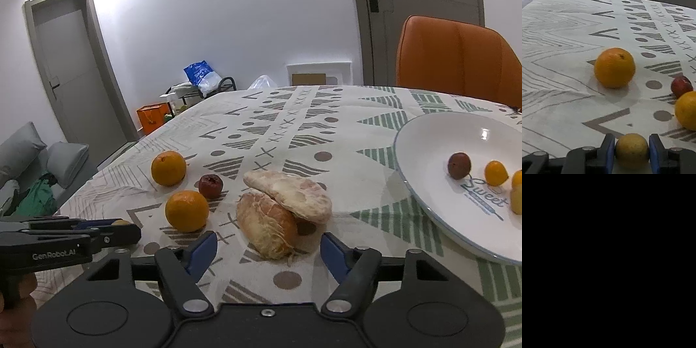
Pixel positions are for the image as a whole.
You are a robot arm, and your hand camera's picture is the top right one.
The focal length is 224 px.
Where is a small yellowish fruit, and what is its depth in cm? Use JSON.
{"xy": [632, 150], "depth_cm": 13.2}
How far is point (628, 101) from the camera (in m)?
0.22
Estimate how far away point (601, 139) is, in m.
0.17
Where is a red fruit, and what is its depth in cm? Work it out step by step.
Location: (681, 86)
Edges: (671, 90), (689, 80)
Span in pixels = sqrt((689 - 671)**2 + (90 - 80)**2) = 21 px
Real span ~ 2.1 cm
Depth = focal length * real span / span in pixels = 224 * 2.1 / 21 = 22.4 cm
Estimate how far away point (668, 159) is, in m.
0.10
